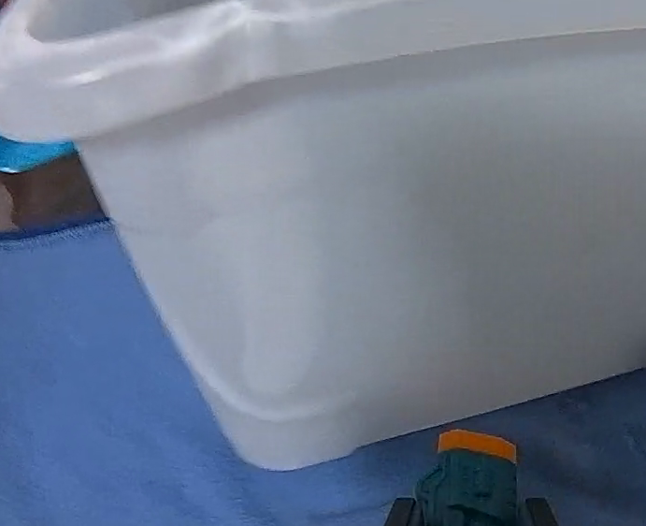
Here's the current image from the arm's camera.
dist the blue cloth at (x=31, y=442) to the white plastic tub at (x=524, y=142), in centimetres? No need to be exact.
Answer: Approx. 19 cm.
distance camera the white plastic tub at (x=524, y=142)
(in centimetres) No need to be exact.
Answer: Approx. 14 cm.
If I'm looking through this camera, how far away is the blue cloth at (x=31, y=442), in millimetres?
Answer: Approx. 230 mm.
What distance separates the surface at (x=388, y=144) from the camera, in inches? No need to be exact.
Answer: Approx. 5 in.
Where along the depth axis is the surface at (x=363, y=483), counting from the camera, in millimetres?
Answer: Approx. 197 mm.
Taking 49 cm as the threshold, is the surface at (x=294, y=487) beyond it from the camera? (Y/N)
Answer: N.
